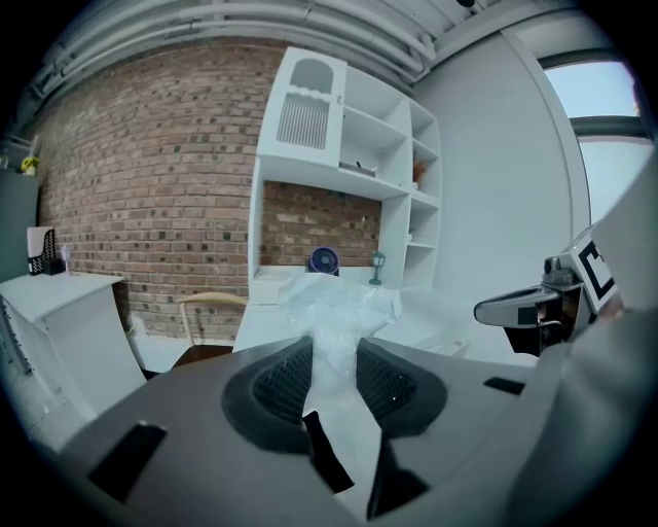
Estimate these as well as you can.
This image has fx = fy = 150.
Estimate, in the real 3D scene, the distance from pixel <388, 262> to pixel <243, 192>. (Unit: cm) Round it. 88 cm
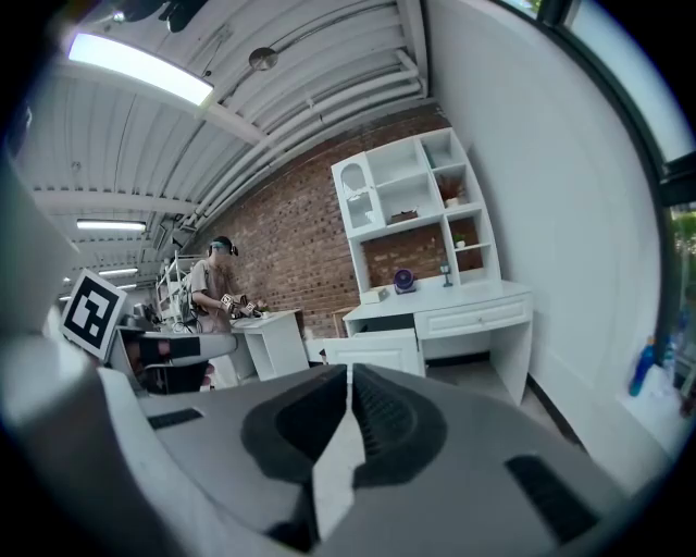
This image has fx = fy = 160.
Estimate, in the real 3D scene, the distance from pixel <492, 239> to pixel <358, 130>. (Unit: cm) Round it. 168 cm
